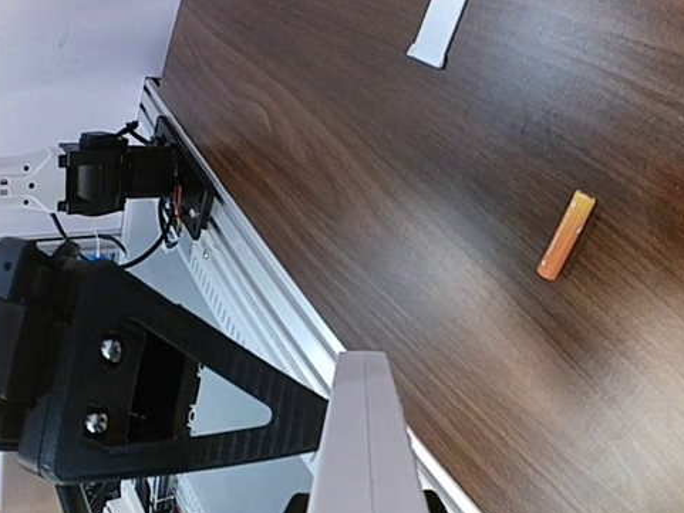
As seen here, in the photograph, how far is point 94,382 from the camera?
0.12 metres

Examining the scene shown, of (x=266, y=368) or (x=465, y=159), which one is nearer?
(x=266, y=368)

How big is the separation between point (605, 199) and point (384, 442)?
0.16 metres

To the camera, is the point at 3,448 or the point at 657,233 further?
the point at 657,233

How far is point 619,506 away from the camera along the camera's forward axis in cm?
18.9

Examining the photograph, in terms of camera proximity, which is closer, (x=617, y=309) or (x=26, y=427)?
(x=26, y=427)

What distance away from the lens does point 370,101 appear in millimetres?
302

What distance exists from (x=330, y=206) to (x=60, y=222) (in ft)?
1.92

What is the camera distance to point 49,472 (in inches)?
4.16

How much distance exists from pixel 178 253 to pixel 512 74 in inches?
18.19

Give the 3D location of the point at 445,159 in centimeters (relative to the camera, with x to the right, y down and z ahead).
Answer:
(5.7, -5.4, 26.0)

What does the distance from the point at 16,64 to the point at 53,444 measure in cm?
62.8

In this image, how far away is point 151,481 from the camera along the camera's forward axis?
752 mm

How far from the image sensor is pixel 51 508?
13.1cm

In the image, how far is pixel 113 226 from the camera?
76.4 centimetres

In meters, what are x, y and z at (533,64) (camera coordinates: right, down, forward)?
(0.094, -0.095, 0.211)

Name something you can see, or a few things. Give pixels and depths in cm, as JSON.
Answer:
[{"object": "table", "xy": [363, 161], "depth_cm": 31.2}]

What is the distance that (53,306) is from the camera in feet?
0.40
